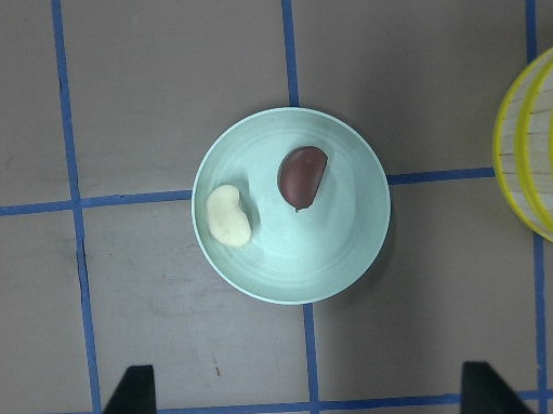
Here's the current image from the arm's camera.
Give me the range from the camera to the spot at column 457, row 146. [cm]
51.7 centimetres, roughly.
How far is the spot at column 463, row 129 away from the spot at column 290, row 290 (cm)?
Straight line: 24.4 centimetres.
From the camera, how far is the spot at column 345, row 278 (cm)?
About 51.7 centimetres.
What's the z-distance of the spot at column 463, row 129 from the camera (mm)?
515 millimetres.
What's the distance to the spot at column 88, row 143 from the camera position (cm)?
The depth is 53.3 centimetres.
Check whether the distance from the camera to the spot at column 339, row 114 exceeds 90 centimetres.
nope
